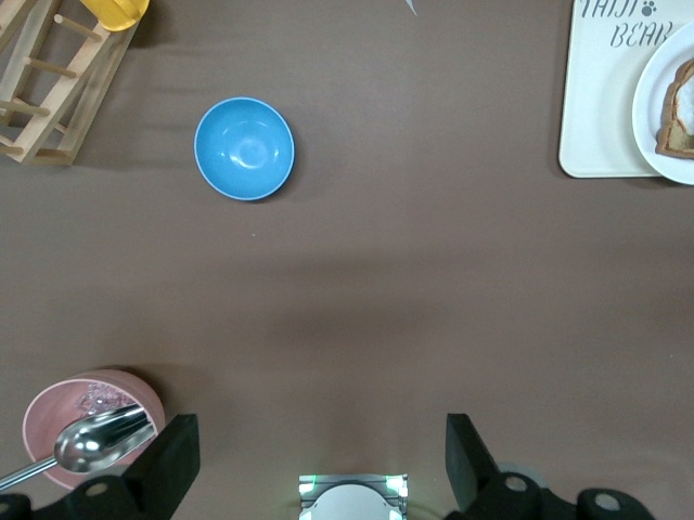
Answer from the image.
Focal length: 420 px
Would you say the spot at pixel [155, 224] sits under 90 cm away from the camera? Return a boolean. true
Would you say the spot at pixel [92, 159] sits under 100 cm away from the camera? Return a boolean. true
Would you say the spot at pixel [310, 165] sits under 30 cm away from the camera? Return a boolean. false
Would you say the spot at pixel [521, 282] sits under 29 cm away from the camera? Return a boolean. false
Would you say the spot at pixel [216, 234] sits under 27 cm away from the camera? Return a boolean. false
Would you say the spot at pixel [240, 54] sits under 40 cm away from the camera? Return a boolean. false
